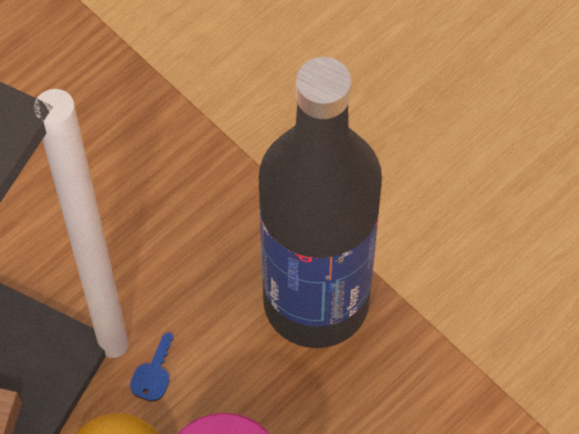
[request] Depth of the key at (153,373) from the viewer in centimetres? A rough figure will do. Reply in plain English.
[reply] I'd say 117 centimeters.
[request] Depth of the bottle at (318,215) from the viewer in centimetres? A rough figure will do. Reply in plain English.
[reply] I'd say 101 centimeters.
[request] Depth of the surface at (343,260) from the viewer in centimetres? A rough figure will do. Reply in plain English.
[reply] I'd say 106 centimeters.
